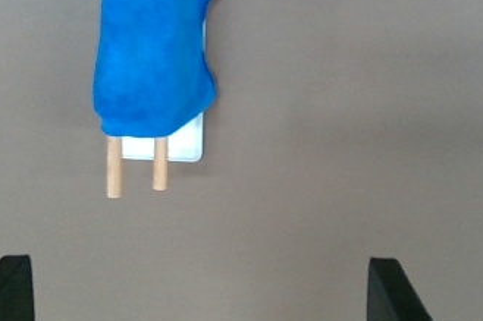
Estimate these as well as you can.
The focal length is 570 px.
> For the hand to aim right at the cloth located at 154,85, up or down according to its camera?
up
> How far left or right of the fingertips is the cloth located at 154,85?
left: 6.9 cm
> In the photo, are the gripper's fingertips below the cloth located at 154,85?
yes
